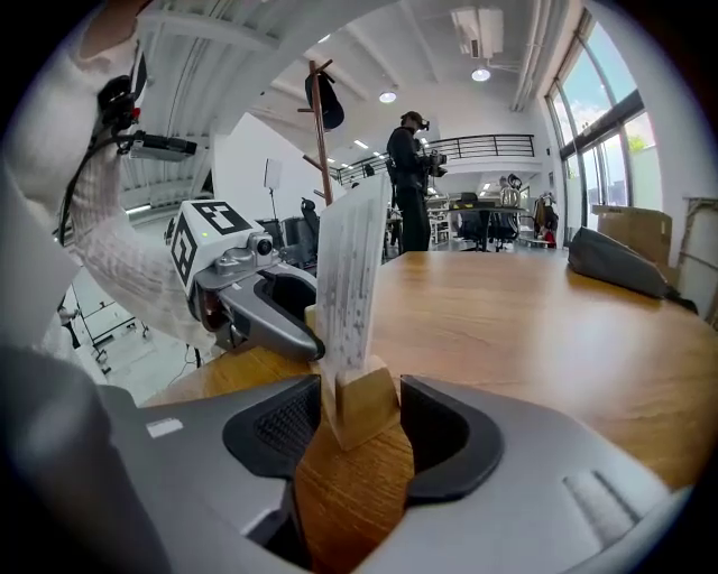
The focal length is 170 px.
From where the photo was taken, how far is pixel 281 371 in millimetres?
163

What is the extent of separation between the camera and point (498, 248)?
2002 mm

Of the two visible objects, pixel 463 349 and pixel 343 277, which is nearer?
pixel 343 277

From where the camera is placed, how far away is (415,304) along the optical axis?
10.70 inches

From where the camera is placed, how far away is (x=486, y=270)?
393 mm

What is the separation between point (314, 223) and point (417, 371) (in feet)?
7.720

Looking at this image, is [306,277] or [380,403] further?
[306,277]

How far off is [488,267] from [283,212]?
3.510 meters

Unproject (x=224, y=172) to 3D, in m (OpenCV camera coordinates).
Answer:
(-1.890, -1.682, 1.735)

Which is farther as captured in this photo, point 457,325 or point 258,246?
point 457,325

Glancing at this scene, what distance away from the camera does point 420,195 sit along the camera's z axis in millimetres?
1413

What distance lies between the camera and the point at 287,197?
3096 mm

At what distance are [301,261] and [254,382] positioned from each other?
1487mm

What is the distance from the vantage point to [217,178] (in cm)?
164.7

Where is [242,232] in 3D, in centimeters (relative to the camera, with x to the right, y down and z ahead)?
(-11.8, -5.9, 14.9)

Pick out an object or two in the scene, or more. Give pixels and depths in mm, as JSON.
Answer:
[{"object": "person", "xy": [410, 181], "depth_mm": 1349}, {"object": "block", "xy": [362, 403], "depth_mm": 83}]

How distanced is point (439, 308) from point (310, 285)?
19.1 cm

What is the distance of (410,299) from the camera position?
0.952ft
